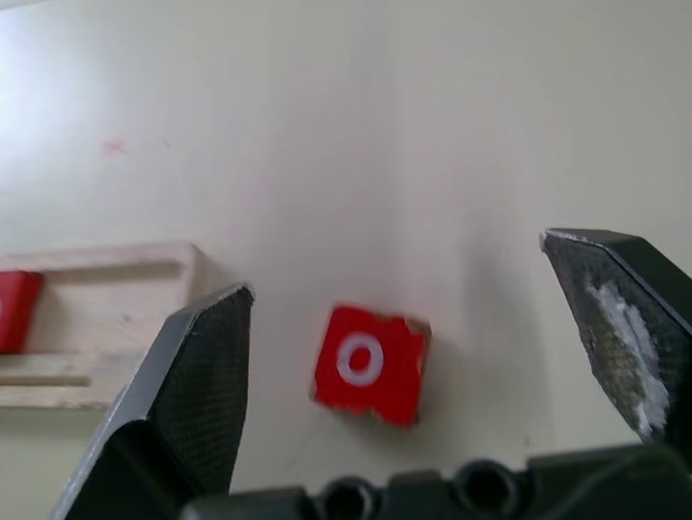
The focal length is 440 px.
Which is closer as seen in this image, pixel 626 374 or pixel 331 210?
pixel 626 374

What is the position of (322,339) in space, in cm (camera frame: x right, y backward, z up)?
(-0.7, -13.0, -2.3)

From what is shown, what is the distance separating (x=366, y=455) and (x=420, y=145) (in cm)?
10.6

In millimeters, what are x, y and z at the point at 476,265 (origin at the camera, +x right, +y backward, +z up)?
(41, -140, -2)

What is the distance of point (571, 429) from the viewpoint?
0.393ft

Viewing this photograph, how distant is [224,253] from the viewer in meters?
0.15

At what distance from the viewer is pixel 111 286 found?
155 millimetres

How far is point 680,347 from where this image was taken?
0.06 m

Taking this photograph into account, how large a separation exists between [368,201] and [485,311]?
54 mm

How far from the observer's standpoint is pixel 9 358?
0.476 ft

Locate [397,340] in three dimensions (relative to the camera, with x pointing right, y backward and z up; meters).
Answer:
(0.015, -0.127, -0.023)

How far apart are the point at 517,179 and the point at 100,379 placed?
0.498ft

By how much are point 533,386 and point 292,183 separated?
4.06 inches

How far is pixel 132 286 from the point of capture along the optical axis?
15.4 cm

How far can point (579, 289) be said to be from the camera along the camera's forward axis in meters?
0.09

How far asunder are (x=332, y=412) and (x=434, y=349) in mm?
35

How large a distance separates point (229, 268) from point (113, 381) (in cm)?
5.0

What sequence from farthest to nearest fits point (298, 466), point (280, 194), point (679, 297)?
point (280, 194) > point (298, 466) > point (679, 297)

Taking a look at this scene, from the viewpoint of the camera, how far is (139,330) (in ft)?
0.48

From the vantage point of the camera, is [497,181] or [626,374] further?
[497,181]

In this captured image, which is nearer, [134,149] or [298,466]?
[298,466]

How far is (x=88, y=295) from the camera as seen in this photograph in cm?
15.4

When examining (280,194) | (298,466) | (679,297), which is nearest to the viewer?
(679,297)
